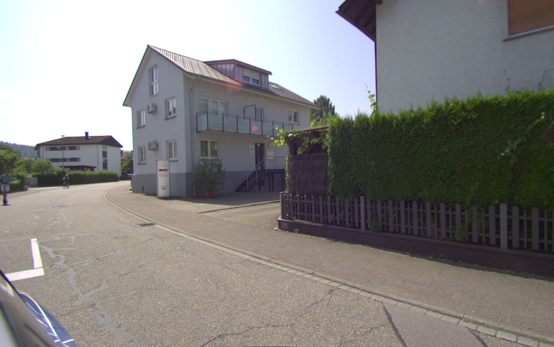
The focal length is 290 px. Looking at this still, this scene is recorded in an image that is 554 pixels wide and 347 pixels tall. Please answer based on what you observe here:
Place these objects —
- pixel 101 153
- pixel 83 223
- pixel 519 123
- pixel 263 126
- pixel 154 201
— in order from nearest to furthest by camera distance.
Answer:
pixel 519 123 < pixel 83 223 < pixel 154 201 < pixel 263 126 < pixel 101 153

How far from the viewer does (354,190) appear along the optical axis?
19.6 ft

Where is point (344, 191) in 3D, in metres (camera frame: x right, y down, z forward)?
(1.52, 0.40, 6.11)

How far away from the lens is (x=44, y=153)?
2844 inches

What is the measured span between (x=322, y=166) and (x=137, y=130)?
20.2 metres

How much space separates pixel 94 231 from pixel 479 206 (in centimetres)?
935

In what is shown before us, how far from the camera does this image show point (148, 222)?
9965mm

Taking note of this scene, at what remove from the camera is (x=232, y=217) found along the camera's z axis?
32.8 ft

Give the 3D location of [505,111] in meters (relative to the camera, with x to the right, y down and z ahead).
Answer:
(3.38, -0.86, 4.18)

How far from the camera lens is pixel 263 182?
74.3 feet

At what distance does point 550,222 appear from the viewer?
3.96m

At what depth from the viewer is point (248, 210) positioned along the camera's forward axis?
1193cm

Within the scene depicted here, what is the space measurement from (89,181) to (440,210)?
57721mm

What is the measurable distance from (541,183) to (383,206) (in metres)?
2.27

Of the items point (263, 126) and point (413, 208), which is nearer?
point (413, 208)

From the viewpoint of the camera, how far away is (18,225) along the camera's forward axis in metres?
9.47

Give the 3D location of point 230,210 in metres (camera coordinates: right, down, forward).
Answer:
(-1.78, 1.54, 12.09)

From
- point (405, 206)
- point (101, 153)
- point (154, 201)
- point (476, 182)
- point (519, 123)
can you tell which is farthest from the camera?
point (101, 153)

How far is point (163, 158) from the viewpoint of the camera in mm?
19646

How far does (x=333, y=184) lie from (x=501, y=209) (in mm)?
2888

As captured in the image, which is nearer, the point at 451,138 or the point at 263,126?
the point at 451,138

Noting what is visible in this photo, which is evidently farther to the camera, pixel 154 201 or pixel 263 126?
pixel 263 126

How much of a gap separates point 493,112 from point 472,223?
1.68m
